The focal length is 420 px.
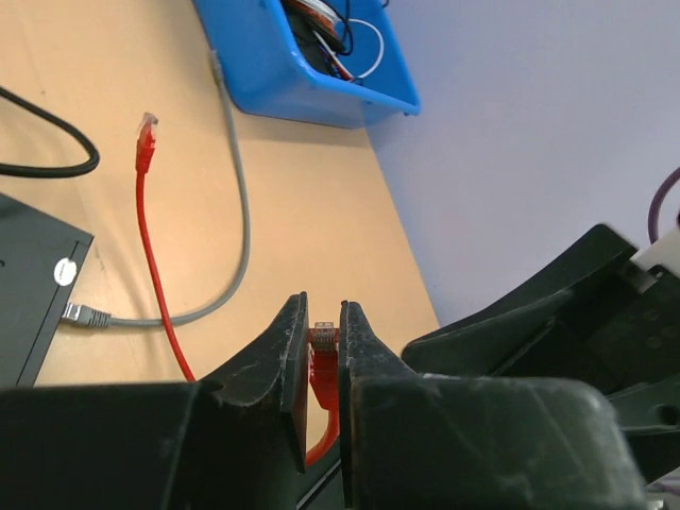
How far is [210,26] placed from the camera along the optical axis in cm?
50.3

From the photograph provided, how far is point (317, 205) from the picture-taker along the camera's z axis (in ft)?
1.966

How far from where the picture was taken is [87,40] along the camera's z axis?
14.89 inches

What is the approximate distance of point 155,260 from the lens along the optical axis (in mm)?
364

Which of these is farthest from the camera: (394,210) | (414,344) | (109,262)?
(394,210)

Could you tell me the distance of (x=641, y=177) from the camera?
637 mm

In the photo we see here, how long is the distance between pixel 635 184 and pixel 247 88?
597mm

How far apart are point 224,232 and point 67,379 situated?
0.204 meters

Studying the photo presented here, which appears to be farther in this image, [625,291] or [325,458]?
[325,458]

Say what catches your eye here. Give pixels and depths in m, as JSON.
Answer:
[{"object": "red plug", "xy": [324, 342], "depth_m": 0.125}]

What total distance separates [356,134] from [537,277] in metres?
0.629

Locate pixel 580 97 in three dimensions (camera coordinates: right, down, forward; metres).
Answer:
(0.380, -0.262, 0.659)

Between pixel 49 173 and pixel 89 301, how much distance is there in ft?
0.368

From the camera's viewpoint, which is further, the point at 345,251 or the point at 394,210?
the point at 394,210

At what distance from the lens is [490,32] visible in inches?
27.83

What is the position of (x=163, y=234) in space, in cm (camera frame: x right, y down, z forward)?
(-16.5, -2.5, 37.9)

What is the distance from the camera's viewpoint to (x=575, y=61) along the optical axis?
655 mm

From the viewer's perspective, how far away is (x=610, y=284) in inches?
7.71
